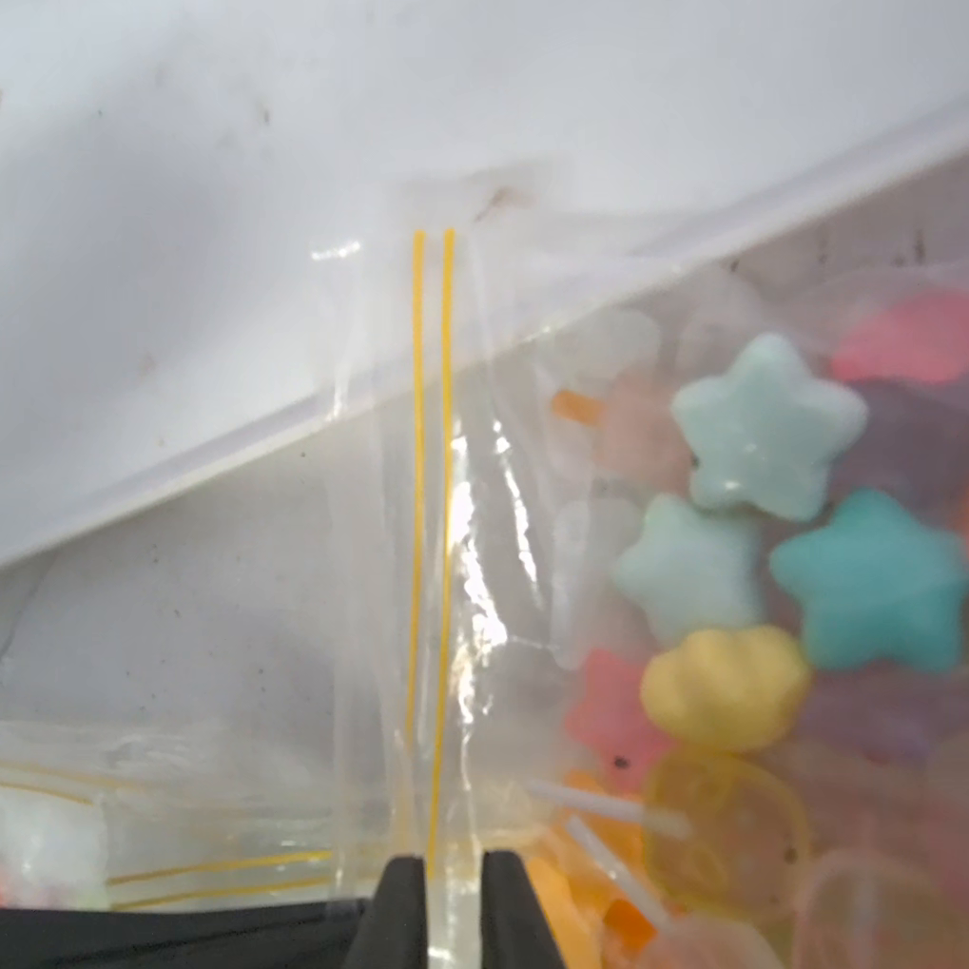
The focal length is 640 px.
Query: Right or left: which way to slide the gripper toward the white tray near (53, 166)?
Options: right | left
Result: left
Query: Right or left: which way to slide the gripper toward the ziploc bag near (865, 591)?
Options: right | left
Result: right
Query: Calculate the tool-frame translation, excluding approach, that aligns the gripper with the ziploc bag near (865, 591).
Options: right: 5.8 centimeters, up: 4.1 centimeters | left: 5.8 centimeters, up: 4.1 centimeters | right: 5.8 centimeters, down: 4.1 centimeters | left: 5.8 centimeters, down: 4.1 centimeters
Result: right: 5.8 centimeters, up: 4.1 centimeters
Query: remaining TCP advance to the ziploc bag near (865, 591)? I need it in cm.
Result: 1.4 centimeters
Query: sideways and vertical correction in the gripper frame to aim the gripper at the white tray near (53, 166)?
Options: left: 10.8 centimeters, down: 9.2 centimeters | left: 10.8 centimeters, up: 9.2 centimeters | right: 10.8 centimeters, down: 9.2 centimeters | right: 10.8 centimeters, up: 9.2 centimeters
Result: left: 10.8 centimeters, up: 9.2 centimeters
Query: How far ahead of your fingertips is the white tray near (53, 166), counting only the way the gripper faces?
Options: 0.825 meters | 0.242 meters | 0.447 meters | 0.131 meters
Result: 0.131 meters
